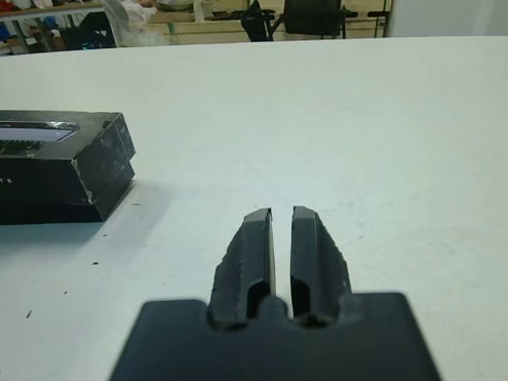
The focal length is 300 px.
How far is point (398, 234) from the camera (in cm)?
15.1
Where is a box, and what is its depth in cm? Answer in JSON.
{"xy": [16, 165], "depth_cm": 13.9}
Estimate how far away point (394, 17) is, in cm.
221.8
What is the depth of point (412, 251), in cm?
14.2
